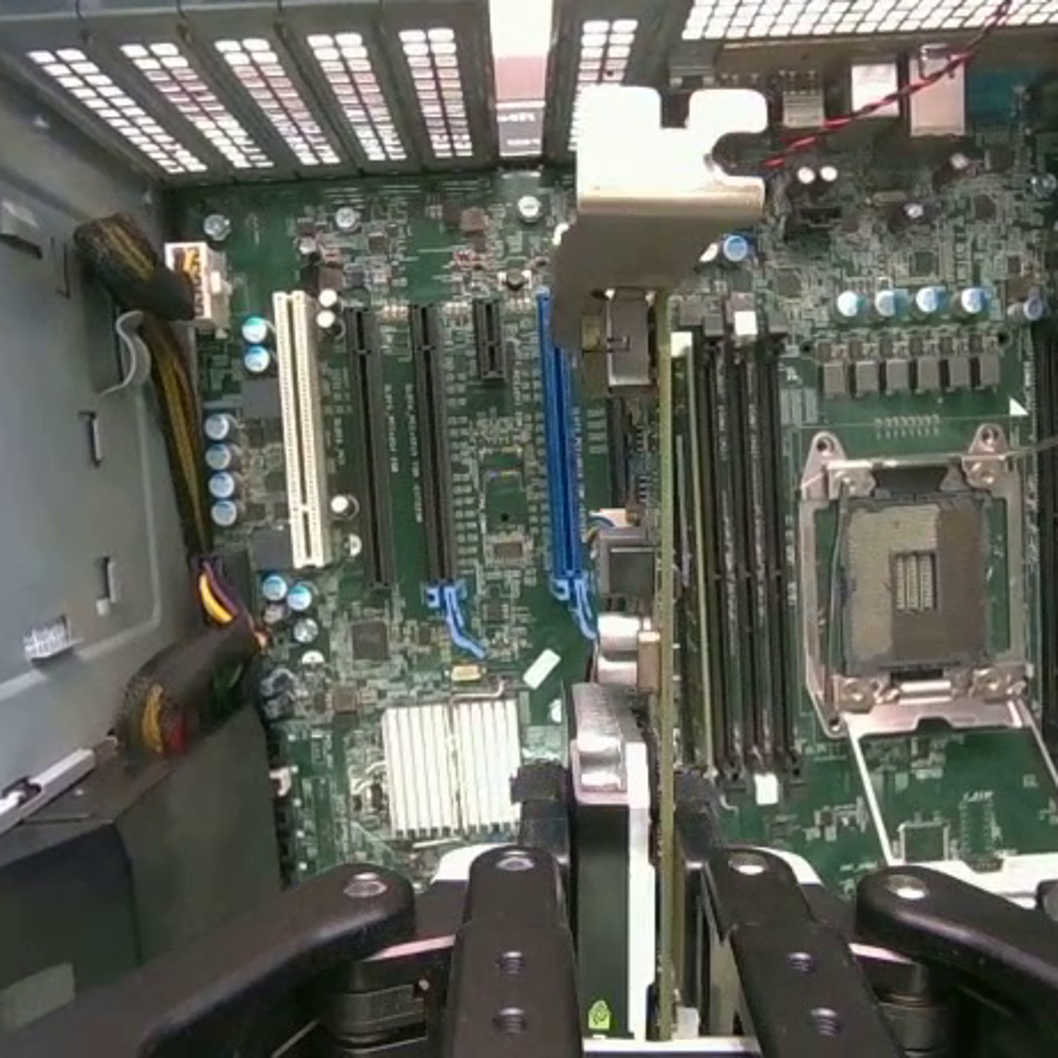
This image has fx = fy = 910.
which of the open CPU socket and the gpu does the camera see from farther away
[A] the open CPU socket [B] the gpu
[A]

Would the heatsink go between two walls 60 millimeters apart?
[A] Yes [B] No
[A]

